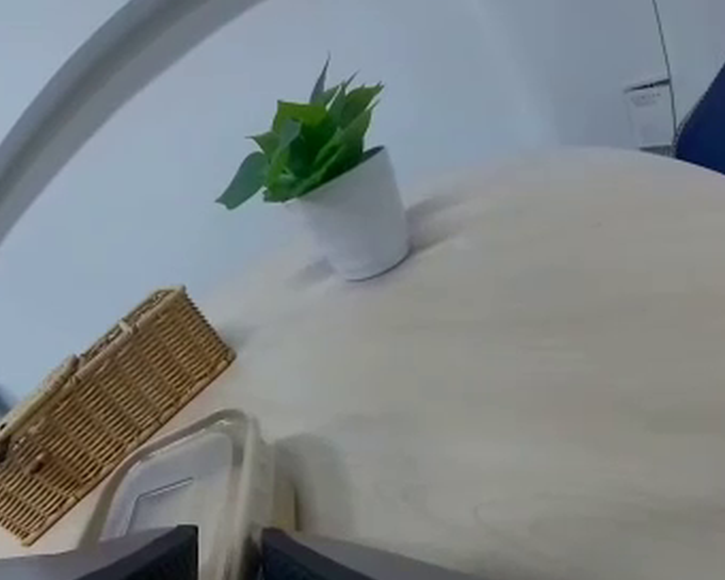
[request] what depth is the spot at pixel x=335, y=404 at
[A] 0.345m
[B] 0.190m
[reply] [B]
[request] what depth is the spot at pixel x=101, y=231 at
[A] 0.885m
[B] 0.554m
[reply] [A]
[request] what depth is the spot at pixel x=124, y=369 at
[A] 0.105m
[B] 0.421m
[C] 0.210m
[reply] [C]
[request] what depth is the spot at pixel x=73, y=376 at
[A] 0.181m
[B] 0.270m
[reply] [A]
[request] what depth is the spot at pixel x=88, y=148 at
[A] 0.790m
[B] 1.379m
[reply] [A]
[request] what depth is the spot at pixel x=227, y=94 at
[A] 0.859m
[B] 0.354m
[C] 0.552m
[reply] [A]
